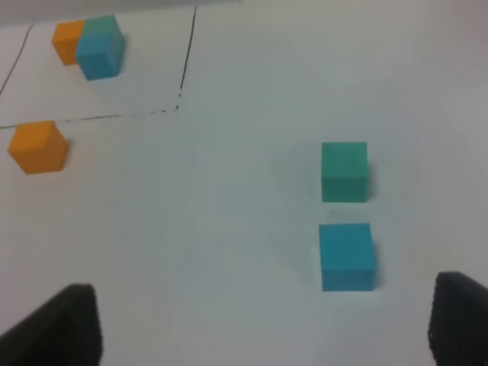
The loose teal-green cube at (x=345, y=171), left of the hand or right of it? right
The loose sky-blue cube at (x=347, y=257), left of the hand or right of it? right
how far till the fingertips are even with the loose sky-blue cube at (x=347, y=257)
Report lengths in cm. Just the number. 20.1
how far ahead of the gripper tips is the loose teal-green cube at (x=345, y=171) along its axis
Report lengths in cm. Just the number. 27.5
